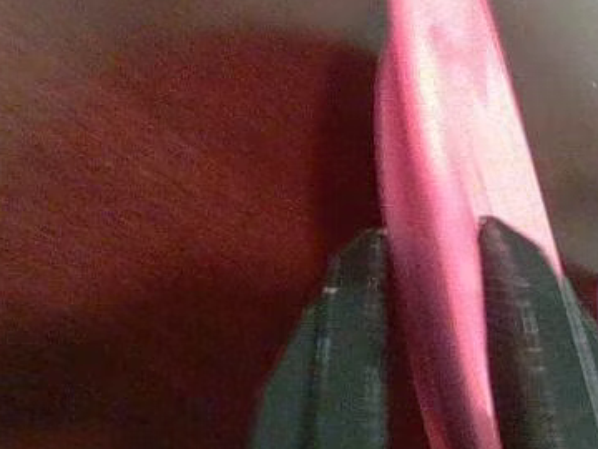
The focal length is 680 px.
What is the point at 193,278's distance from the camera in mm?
137

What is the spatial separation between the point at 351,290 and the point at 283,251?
0.226ft

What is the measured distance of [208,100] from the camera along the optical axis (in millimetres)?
151

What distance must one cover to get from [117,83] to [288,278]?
0.056 meters

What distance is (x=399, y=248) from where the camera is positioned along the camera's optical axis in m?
0.098

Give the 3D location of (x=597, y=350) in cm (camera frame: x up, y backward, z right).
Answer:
(-1.5, -7.6, 3.4)

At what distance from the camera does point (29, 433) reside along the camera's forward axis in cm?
10.8

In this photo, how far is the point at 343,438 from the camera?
0.229 ft

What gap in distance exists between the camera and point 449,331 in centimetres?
8.8

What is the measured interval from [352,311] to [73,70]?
0.250 ft

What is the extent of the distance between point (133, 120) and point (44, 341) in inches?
1.79

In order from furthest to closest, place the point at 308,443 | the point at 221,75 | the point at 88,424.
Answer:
1. the point at 221,75
2. the point at 88,424
3. the point at 308,443

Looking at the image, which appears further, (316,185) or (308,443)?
(316,185)

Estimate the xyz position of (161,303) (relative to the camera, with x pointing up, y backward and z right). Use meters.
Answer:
(-0.014, -0.130, -0.025)

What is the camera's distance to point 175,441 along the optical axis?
0.406 feet

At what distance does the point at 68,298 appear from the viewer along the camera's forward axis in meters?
0.118

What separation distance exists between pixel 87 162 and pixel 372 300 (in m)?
0.065

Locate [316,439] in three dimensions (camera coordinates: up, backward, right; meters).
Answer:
(-0.022, -0.070, 0.002)

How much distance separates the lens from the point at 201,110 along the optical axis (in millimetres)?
149

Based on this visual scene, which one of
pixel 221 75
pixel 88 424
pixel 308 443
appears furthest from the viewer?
pixel 221 75

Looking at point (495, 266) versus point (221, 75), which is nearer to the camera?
point (495, 266)

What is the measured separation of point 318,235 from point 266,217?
0.017 m

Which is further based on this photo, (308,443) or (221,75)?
(221,75)
